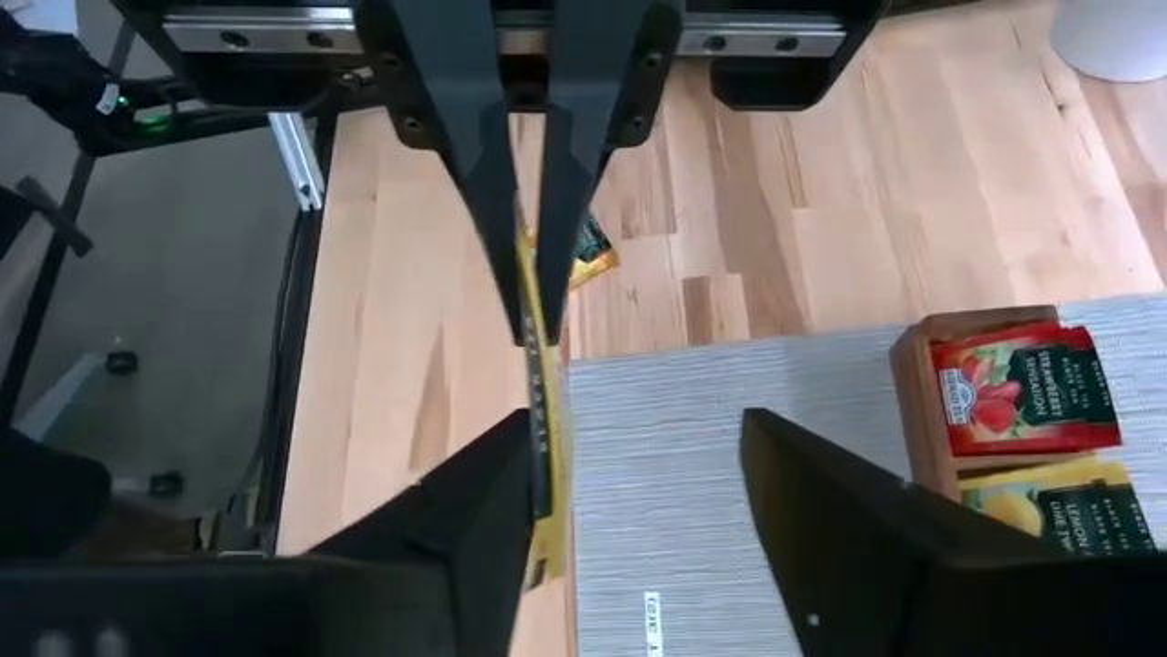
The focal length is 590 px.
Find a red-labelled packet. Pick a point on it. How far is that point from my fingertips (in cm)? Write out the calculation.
Where the fingertips would meet: at (652, 431), depth ≈ 10.9 cm
Red-labelled packet: at (1018, 375), depth ≈ 32.5 cm
Forward = object depth - fingertip depth = 32.5 - 10.9 = 21.6 cm
Right of the fingertips ≈ 22.4 cm
Down from the fingertips ≈ 0.6 cm
Total distance = √(forward² + right² + down²) = √(21.6² + 22.4² + 0.6²) = 31.1 cm
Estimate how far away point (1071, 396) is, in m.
0.307
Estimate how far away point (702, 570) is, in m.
0.378
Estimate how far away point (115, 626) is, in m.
0.035
